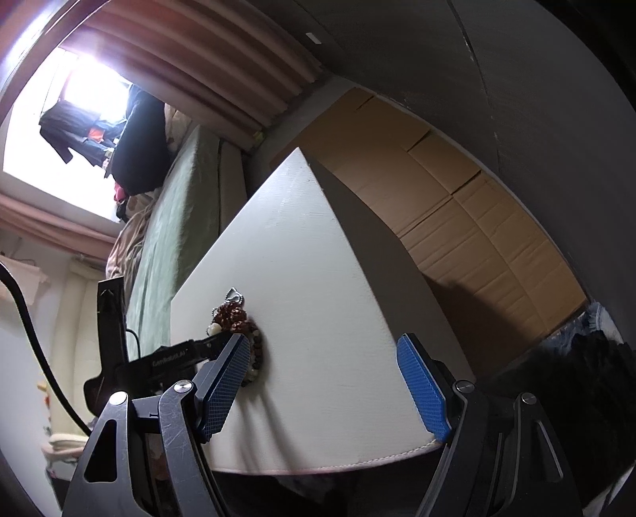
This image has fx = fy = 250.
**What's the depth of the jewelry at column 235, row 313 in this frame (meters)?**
0.255 meters

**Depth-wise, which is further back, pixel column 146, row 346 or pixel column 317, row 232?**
pixel column 146, row 346

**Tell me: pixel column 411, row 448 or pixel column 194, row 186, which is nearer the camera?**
pixel column 411, row 448

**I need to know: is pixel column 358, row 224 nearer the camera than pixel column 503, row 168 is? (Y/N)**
Y

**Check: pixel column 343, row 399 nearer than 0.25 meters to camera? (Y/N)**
Y

